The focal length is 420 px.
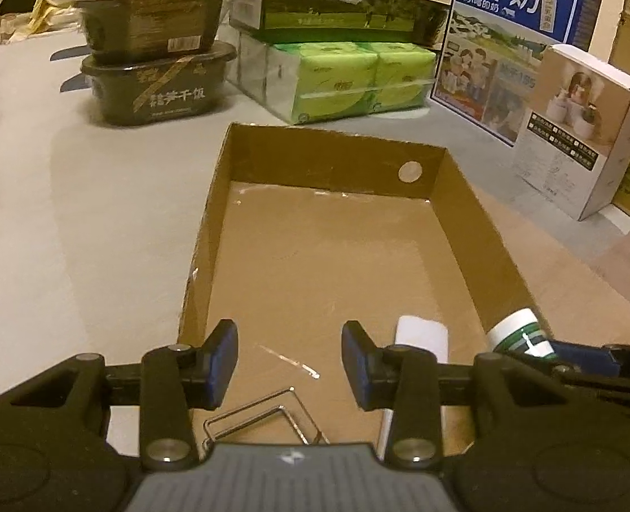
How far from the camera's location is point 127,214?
347 millimetres

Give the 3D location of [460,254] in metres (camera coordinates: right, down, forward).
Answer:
(0.126, 0.000, 0.350)

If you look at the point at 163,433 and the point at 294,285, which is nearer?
the point at 163,433

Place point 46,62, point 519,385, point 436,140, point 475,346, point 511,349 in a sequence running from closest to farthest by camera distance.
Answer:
point 519,385 → point 511,349 → point 475,346 → point 436,140 → point 46,62

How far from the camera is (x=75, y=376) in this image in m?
0.083

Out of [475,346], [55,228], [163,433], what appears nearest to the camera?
[163,433]

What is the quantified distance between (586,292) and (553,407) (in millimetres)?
363

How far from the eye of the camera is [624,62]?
0.419 metres

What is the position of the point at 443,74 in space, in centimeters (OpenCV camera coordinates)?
(22.1, -30.2, 64.1)

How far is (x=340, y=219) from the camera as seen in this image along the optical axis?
378 millimetres

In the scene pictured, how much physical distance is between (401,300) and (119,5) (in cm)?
41.8

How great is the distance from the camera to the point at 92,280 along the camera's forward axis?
0.286 metres

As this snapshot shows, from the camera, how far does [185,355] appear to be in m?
0.102

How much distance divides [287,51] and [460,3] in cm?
31.8

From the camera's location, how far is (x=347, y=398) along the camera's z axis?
0.247 meters

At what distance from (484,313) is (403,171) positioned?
166mm

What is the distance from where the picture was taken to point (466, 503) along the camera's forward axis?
0.049 meters

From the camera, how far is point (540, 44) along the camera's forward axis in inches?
18.67

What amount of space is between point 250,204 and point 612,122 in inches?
16.13

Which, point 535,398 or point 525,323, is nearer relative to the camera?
point 535,398

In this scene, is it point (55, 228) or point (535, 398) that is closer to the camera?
point (535, 398)

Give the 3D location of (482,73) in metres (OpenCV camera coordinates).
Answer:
(0.267, -0.280, 0.577)

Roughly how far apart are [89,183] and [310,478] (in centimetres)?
40.2
